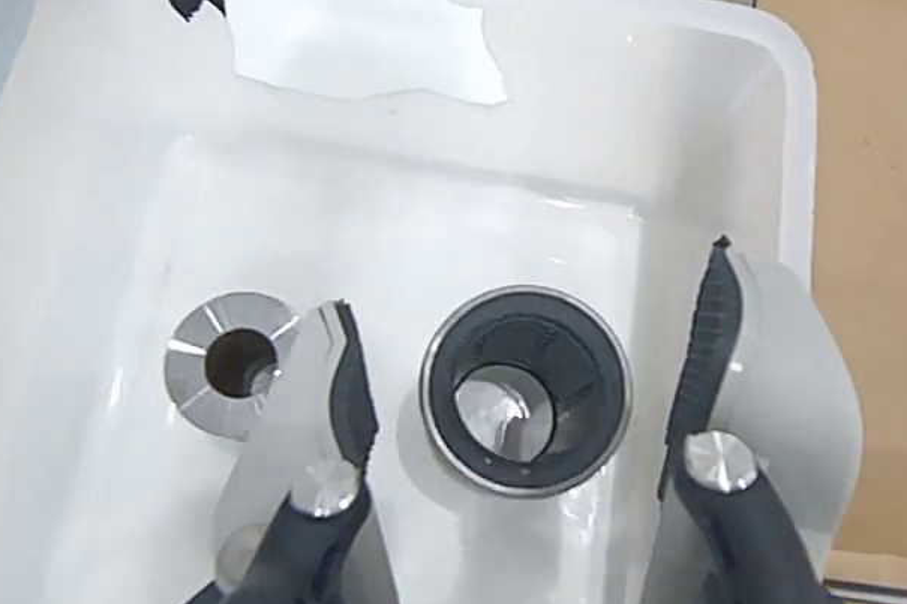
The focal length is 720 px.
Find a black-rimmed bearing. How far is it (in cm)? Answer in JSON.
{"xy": [522, 381], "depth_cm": 20.7}
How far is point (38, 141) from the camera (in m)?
0.192
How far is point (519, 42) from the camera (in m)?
0.188
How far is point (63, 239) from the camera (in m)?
0.222
